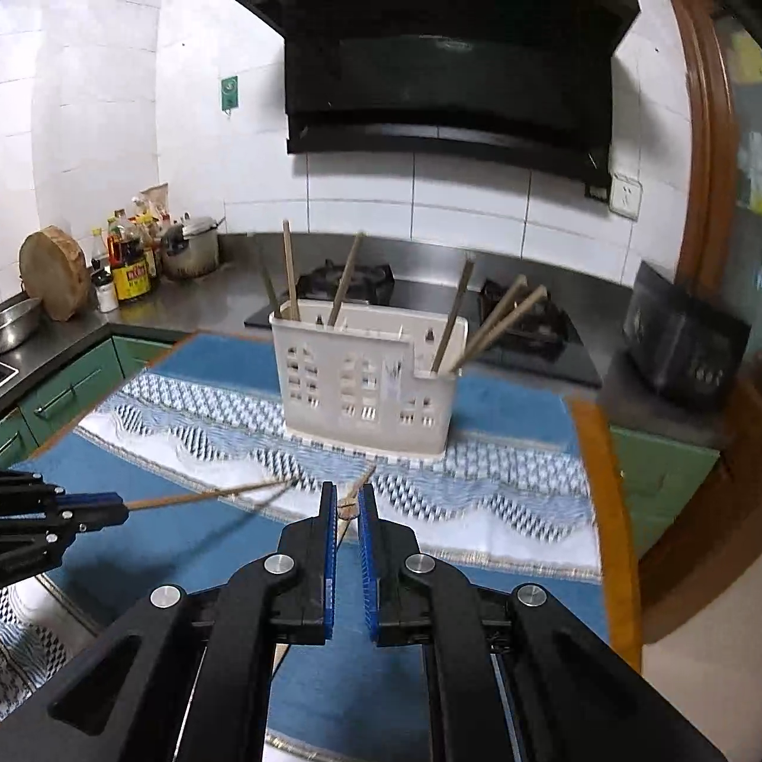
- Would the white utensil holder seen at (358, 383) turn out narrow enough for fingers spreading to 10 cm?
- no
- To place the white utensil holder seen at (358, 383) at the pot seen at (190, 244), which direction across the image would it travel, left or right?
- left
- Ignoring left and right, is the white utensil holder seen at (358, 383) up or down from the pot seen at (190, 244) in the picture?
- down
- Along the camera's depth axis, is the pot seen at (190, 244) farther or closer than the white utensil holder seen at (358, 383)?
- farther
